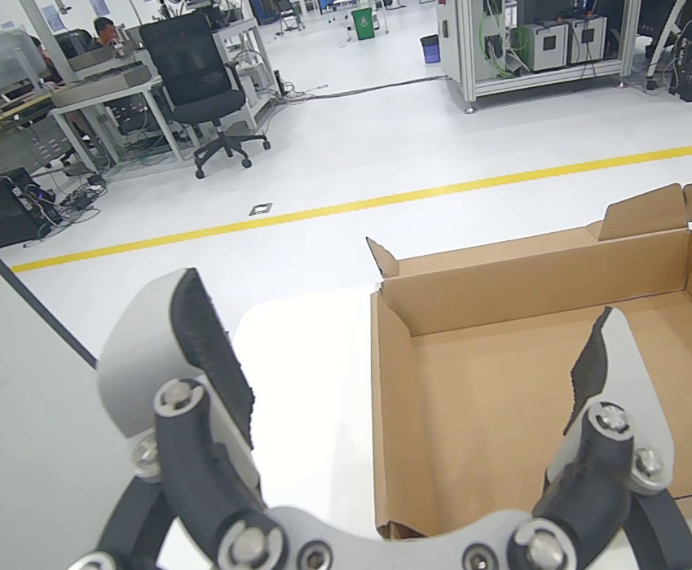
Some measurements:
Tell me: point (x=421, y=291) or point (x=500, y=236), which is nearer the camera? point (x=421, y=291)
Camera-to-point (x=5, y=123) range? 3.22 m
Camera-wise, point (x=384, y=537) or point (x=586, y=263), which is closer? point (x=384, y=537)
How far does the camera sit from point (x=404, y=144)? 2.70 m
If you measured straight from point (x=5, y=123) to point (x=404, y=144) with a ruler, what would you get? 3.14 m
Find the depth of point (x=595, y=207). 1.67 m
